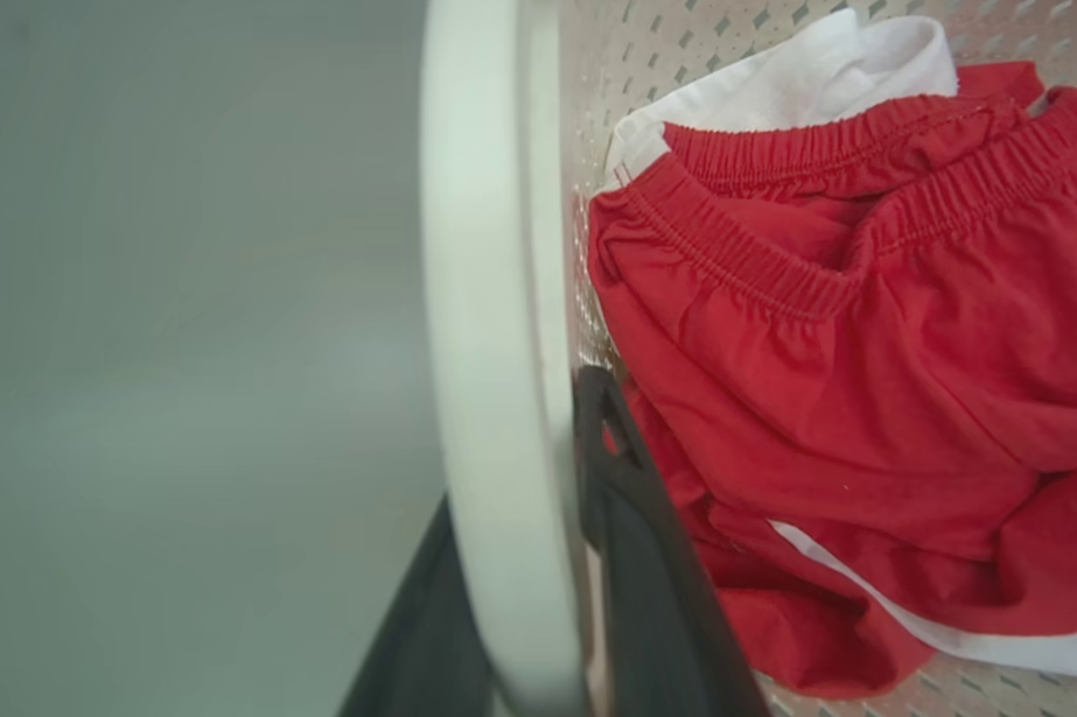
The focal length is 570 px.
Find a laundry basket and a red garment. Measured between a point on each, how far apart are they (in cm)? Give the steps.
Laundry basket: at (710, 2), depth: about 15.5 cm
Red garment: at (949, 296), depth: about 14.3 cm
Gap across the image: about 10.2 cm
Depth gap = 15.5 - 14.3 = 1.2 cm
Straight-line distance = sqrt(gap across the image^2 + depth gap^2) = sqrt(10.2^2 + 1.2^2) = 10.3 cm
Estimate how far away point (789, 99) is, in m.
0.171
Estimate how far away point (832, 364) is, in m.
0.146
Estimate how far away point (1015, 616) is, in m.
0.144
